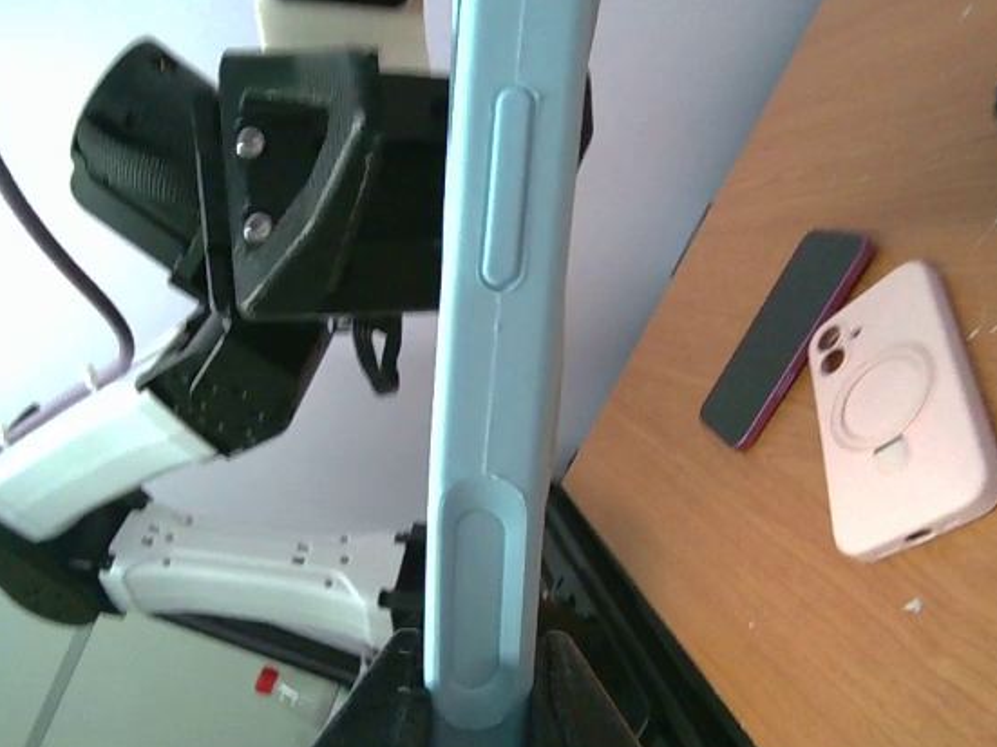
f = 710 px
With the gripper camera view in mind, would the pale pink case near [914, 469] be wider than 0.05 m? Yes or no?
yes

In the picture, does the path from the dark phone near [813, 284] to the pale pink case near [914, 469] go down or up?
down

